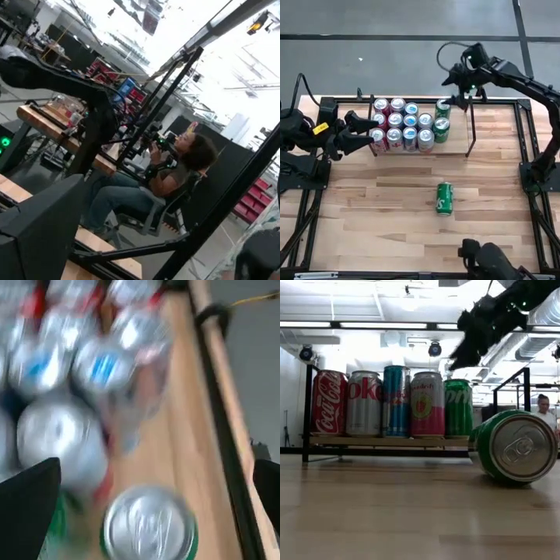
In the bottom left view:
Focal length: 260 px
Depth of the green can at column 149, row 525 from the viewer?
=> 157 millimeters
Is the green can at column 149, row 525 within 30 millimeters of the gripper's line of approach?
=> no
